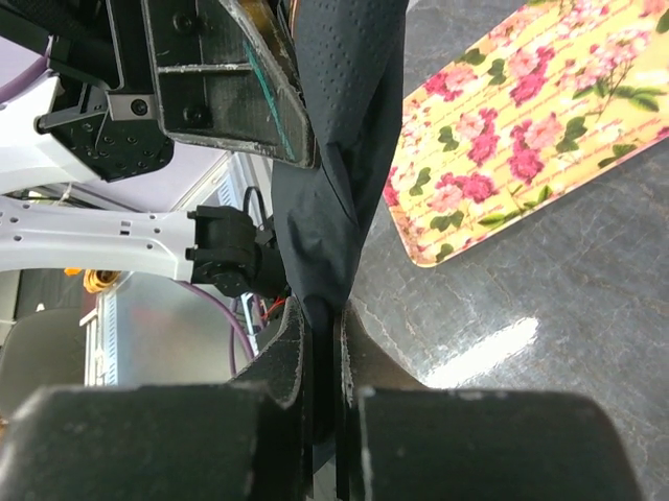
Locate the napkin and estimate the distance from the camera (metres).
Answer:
(345, 157), 0.101 metres

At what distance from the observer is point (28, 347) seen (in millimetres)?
1244

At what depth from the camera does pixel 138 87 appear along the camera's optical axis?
0.491ft

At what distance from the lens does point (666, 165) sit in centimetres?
31.9

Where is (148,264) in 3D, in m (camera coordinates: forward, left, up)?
(0.411, 0.185, -0.013)

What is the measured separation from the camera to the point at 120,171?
274 mm

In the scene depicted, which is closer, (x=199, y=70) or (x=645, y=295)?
(x=199, y=70)

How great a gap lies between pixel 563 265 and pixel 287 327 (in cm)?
31.2

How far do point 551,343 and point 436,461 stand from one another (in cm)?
35.2

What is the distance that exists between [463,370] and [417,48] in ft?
1.323

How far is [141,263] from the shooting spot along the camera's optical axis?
16.12 inches

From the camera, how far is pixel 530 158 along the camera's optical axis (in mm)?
384

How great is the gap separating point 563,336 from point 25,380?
56.04 inches

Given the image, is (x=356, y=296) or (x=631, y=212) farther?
(x=356, y=296)

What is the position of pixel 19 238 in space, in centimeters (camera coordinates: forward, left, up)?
(35.8, 27.8, 1.2)

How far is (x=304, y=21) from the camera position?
3.62 inches

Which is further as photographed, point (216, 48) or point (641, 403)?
point (641, 403)

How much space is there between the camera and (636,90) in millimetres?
346
